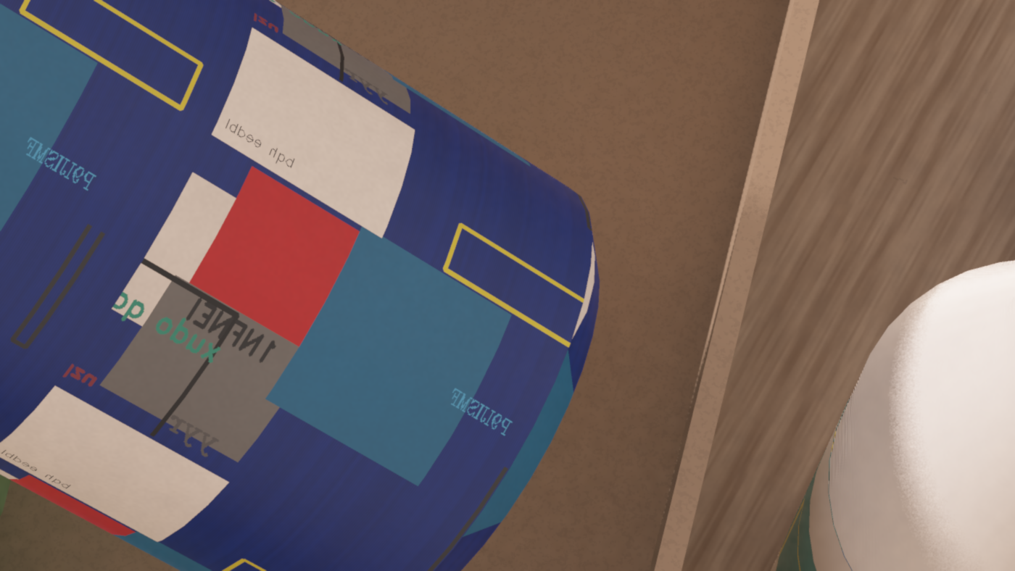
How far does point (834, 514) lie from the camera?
383 millimetres

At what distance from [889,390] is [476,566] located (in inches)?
6.22

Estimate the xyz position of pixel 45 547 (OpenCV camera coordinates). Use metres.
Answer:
(-0.093, 0.053, 0.496)

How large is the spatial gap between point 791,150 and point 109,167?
0.23 meters

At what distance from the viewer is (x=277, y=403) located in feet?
1.12

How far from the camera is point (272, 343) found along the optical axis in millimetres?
339

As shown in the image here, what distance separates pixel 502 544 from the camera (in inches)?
19.58

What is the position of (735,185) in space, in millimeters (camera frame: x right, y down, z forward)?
(49, -21, 526)

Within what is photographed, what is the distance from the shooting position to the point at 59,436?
0.34 meters

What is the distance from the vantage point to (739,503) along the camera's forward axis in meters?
0.50

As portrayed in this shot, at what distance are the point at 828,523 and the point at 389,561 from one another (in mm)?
75

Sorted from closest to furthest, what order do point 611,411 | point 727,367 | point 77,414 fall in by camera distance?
point 77,414, point 727,367, point 611,411

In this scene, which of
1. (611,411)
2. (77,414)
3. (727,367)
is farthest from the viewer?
(611,411)

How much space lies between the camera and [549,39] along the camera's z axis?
53.8 cm

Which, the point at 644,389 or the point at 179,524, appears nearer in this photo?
the point at 179,524

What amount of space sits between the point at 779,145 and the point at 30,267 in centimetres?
13.2

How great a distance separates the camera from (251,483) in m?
0.35

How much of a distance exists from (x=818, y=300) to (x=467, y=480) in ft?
0.61

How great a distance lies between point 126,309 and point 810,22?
136 millimetres

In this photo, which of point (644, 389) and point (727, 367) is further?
point (644, 389)

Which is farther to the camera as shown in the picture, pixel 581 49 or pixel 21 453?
pixel 581 49

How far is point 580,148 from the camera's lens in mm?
529

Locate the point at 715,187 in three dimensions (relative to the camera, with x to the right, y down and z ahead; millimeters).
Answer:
(44, -21, 526)
